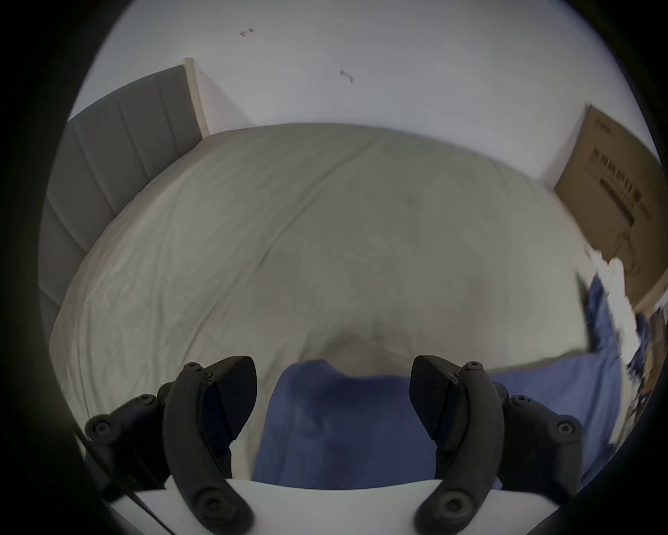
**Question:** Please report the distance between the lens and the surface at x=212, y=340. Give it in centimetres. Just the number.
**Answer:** 14.4

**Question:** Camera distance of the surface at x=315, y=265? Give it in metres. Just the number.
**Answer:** 0.193

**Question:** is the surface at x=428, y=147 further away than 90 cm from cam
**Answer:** nope

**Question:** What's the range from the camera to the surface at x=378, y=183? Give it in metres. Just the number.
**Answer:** 0.289

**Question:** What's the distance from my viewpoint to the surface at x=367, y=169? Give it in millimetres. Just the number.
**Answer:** 318

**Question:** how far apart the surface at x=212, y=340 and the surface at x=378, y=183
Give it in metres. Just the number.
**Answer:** 0.301

